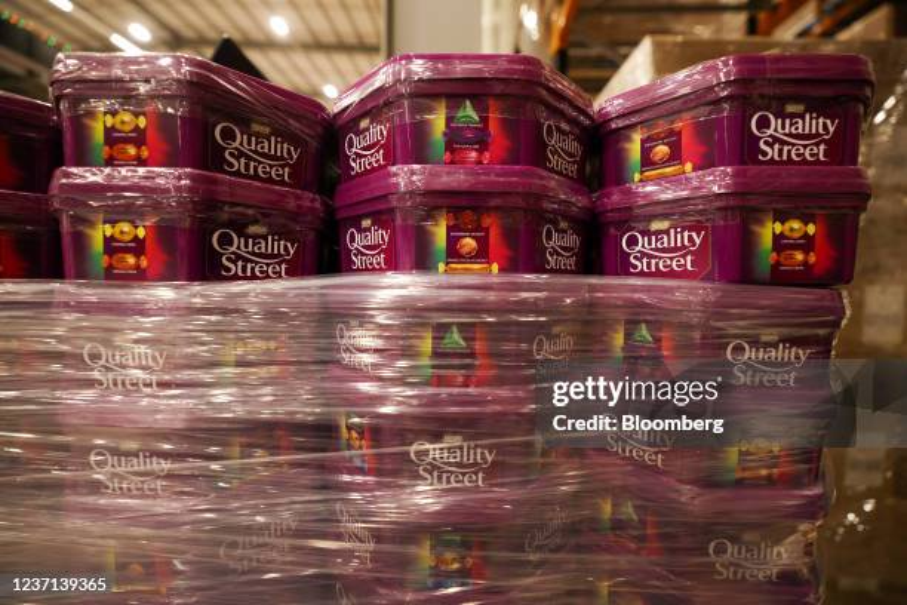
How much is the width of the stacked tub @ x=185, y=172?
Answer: 21.6 centimetres.
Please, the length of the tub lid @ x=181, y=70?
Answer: 21.4 centimetres.
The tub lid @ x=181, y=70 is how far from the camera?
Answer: 46.8 centimetres.
